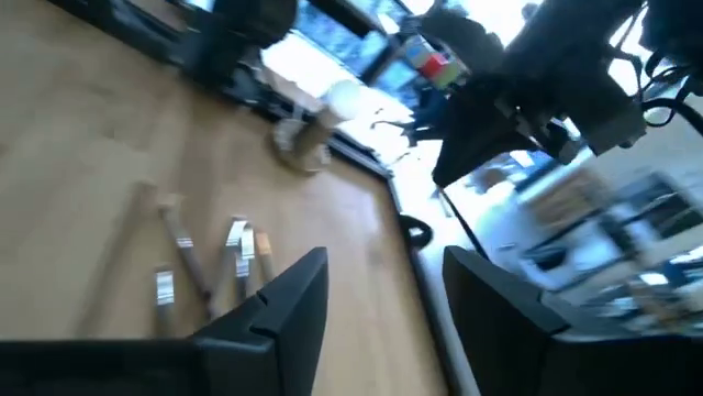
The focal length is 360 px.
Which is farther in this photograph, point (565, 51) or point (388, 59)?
point (388, 59)

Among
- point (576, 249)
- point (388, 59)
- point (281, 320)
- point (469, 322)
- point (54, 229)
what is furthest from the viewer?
point (576, 249)

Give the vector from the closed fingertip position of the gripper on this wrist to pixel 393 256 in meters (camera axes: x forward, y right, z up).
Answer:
(0.466, 0.046, -0.077)

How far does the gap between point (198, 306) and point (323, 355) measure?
137mm

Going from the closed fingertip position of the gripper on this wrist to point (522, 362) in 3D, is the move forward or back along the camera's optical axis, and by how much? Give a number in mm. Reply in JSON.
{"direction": "back", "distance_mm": 42}

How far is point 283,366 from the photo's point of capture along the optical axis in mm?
63

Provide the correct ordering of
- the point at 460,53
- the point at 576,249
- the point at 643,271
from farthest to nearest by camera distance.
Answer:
the point at 576,249 → the point at 643,271 → the point at 460,53

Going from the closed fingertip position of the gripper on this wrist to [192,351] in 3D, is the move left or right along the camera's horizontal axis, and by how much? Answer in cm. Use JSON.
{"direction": "left", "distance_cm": 2.7}

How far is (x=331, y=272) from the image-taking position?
45.5cm

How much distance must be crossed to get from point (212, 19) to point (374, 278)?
1.355ft

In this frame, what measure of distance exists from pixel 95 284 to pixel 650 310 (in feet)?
10.714

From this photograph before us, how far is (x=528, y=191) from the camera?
456.0 cm

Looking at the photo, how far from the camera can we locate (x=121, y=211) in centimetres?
31.8

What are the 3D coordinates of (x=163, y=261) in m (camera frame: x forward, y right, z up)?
(0.316, -0.175, -0.057)

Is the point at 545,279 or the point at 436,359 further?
the point at 545,279

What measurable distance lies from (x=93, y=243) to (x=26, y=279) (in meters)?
0.049

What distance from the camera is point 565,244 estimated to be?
325.8 centimetres

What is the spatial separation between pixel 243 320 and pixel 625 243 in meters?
3.563

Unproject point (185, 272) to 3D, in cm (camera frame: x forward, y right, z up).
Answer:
(32.3, -15.9, -6.8)

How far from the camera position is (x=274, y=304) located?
0.068m

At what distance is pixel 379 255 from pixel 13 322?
1.353 ft

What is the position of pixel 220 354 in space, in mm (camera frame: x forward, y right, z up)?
(39, -15, -18)

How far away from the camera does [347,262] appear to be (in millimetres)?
490

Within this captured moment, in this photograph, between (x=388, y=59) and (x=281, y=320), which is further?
(x=388, y=59)

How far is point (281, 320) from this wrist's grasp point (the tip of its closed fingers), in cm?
5.3

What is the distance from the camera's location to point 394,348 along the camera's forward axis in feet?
1.460

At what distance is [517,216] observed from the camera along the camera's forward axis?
4691mm
